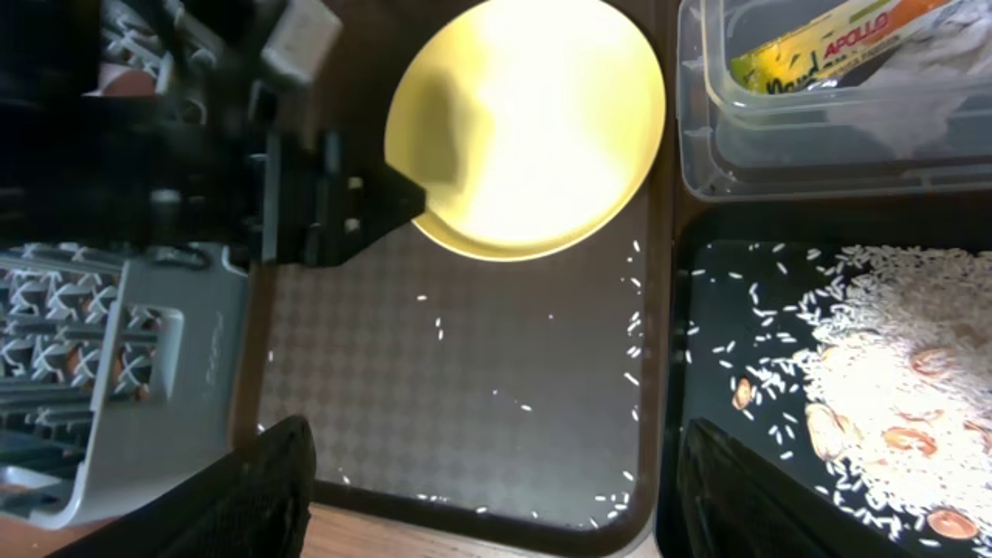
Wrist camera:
Looking at the image, how far left or right of the fingertips is the black tray at (932, 222)?
Answer: Probably 22 centimetres to the right.
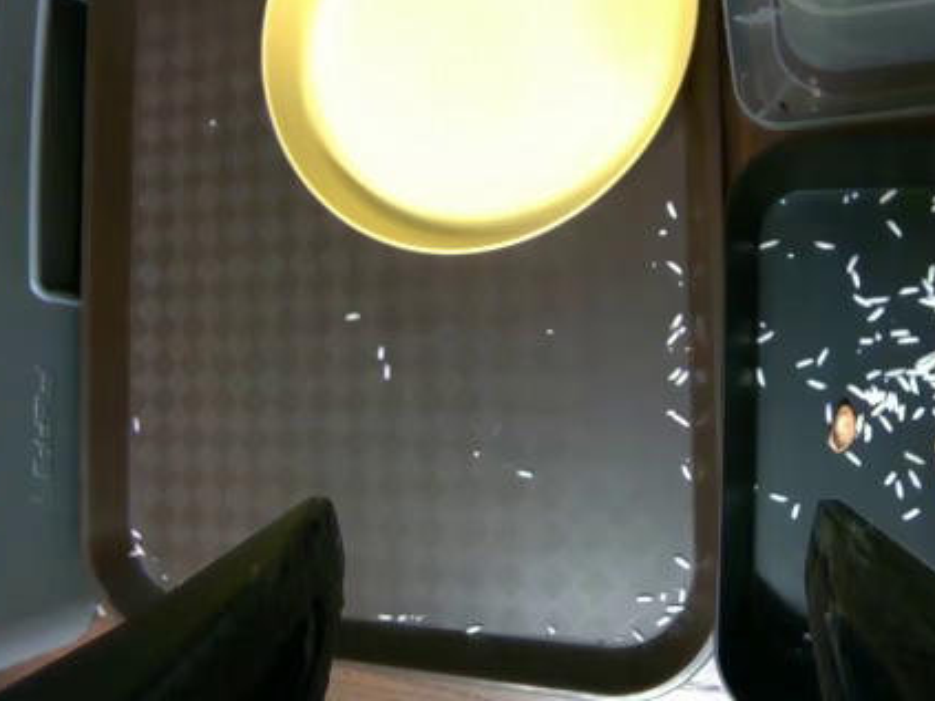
Looking at the image, how far left or right of the fingertips is the black tray at (785, 293)?
Answer: Probably 8 centimetres to the right.
